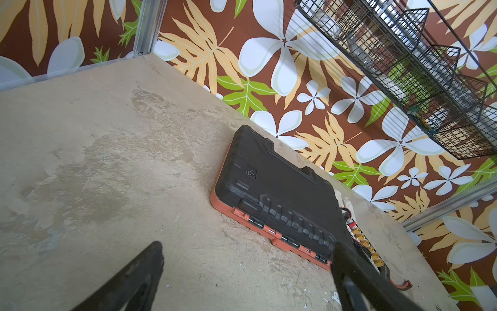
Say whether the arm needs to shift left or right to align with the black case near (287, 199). Right.
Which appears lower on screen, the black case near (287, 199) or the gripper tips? The gripper tips.
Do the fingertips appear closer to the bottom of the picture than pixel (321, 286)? No.
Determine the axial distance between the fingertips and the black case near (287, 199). 15.7 centimeters.
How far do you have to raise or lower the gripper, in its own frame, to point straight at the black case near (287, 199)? 9.9 centimeters down.
